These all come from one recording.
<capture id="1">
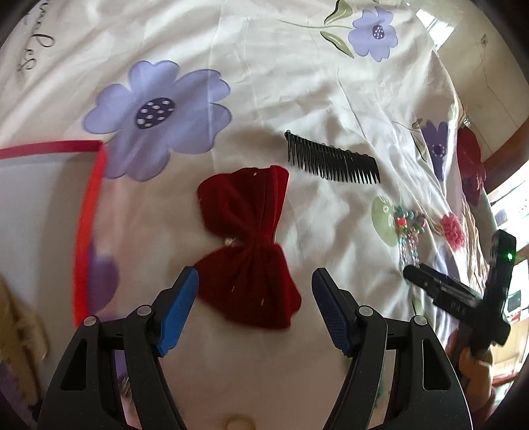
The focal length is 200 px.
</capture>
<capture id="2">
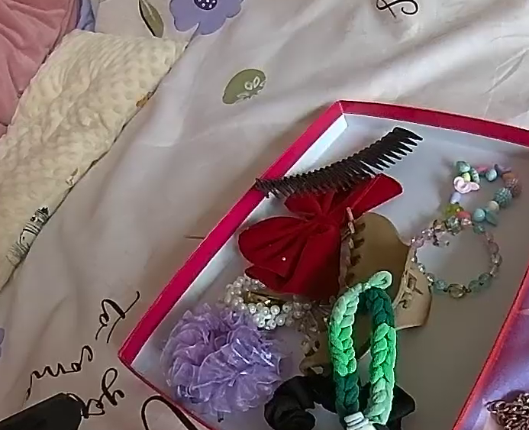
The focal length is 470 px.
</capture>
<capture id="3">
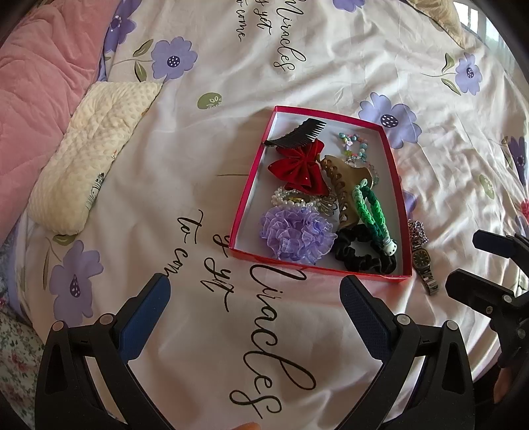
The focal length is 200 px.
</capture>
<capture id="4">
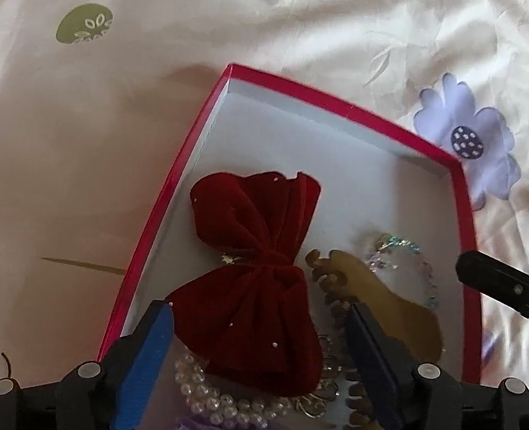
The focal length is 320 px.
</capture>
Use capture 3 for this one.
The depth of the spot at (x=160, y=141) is 34.8 centimetres.
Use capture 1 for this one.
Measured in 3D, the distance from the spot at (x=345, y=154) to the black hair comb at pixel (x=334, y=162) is 2.6 centimetres.
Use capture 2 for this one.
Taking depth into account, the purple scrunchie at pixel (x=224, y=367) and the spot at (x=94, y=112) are 47.0 centimetres apart.
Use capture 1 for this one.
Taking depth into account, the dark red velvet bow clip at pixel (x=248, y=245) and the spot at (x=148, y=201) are 9.0 centimetres apart.
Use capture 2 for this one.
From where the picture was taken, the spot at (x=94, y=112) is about 60.3 centimetres away.
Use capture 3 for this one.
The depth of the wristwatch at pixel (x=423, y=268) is 19.7 centimetres.
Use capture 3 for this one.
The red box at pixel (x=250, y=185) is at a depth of 25.6 centimetres.
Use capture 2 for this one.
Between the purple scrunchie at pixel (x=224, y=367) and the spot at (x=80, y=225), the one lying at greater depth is the spot at (x=80, y=225).
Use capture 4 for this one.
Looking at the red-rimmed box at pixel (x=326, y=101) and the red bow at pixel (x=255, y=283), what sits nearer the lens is the red bow.
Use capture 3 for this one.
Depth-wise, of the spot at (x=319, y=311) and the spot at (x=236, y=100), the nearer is the spot at (x=319, y=311).
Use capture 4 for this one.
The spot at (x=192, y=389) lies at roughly 12.2 centimetres from the camera.
